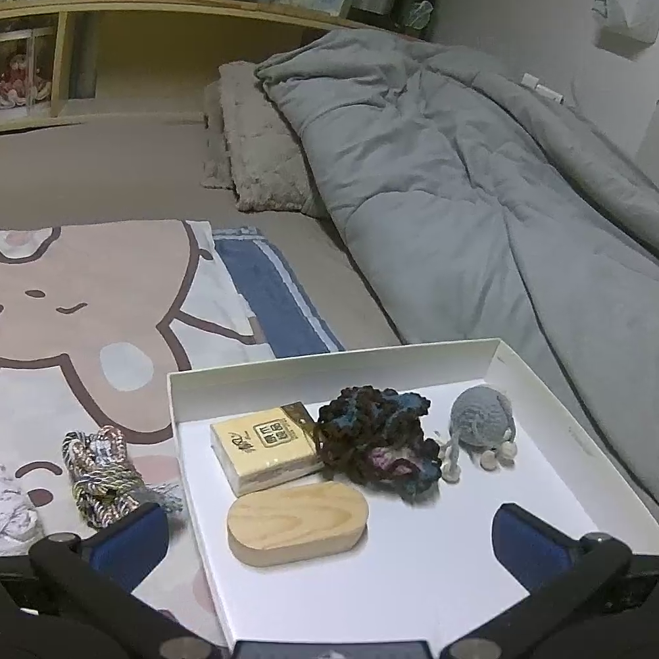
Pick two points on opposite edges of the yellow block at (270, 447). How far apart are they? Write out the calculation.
Physical span ≈ 6.8 cm
Endpoints: (217, 460), (312, 438)
Span in the image = √((312 − 217)² + (460 − 438)²) = 98 px
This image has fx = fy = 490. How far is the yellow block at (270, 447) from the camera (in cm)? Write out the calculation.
Distance from the camera = focal length × physical span / span in the image = 490 × 6.8 / 98 = 34.0 cm
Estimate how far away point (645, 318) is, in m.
0.403
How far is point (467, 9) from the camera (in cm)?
104.1
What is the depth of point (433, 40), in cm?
117.5
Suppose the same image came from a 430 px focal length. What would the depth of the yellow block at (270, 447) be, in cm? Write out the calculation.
Distance from the camera = focal length × physical span / span in the image = 430 × 6.8 / 98 = 29.8 cm
